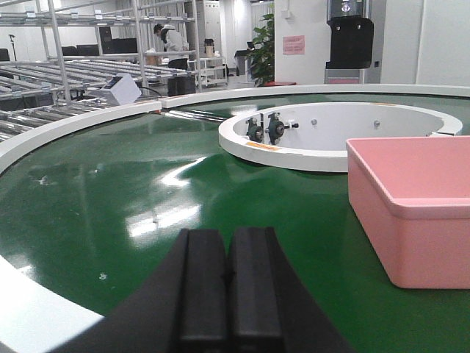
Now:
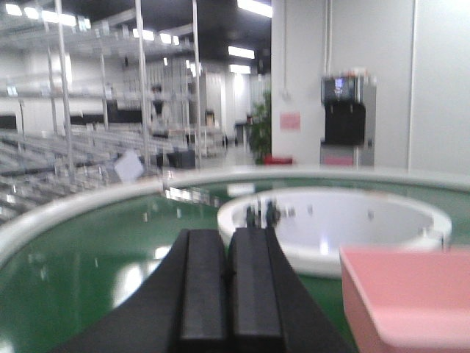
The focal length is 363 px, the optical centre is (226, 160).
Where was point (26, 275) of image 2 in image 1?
[27, 182]
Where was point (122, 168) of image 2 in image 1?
[119, 90]
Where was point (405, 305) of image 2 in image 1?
[412, 194]
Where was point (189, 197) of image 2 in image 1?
[189, 115]
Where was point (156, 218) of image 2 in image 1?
[157, 133]
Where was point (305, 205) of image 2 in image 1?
[308, 117]
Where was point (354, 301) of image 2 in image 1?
[361, 185]
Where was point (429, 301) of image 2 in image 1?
[437, 189]
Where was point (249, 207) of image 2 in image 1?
[251, 119]
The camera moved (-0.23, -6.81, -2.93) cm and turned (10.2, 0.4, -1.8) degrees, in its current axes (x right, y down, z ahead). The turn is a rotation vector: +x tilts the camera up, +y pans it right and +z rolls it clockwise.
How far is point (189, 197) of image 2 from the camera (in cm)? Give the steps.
In image 1: (189, 115)
Lens distortion: small
With the camera's turn undone = (189, 115) rotated by (-10.2, -0.4, 1.8) degrees = (187, 179)
Shift in y = 179 − 197 = -18 px
Pixels from centre = 179 − 160 = 19 px
Depth = (focal length × move down − pixels from centre × move ahead) / shift = (363 × (-6.81) − 19 × (-2.93)) / (-18) = (-2472.03 − (-55.67)) / (-18) = -2416.36 / (-18) = 134.2 cm
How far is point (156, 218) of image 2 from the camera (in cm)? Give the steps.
In image 1: (157, 133)
Lens distortion: small
With the camera's turn undone = (157, 133) rotated by (-10.2, -0.4, 1.8) degrees = (154, 196)
Shift in y = 196 − 218 = -22 px
Pixels from centre = 196 − 160 = 36 px
Depth = (focal length × move down − pixels from centre × move ahead) / shift = (363 × (-6.81) − 36 × (-2.93)) / (-22) = (-2472.03 − (-105.48)) / (-22) = -2366.55 / (-22) = 107.6 cm
